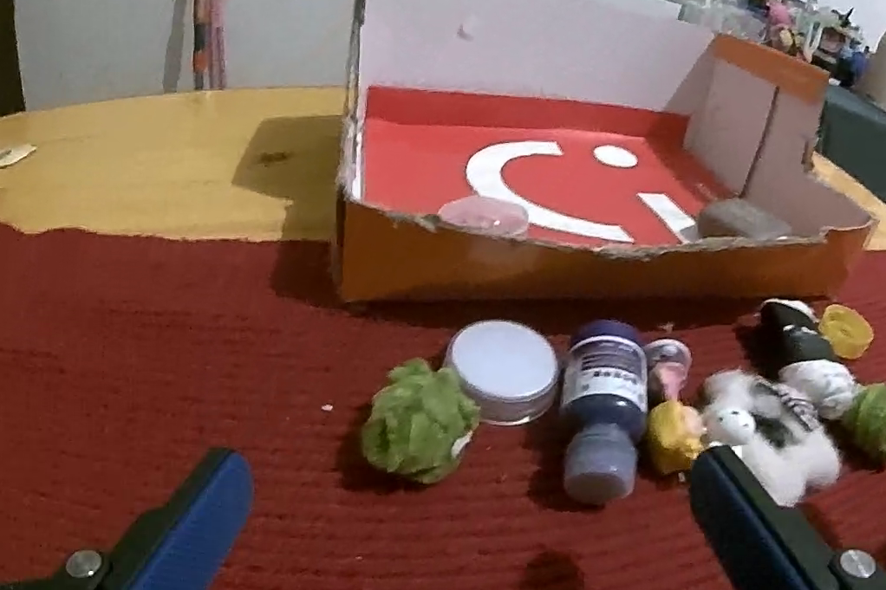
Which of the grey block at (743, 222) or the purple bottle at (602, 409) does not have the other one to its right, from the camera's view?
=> the grey block
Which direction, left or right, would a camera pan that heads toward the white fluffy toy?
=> right
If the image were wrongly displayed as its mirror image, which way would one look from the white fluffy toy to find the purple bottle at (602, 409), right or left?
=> right
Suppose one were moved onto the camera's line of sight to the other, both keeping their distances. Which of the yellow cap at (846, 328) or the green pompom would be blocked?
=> the yellow cap
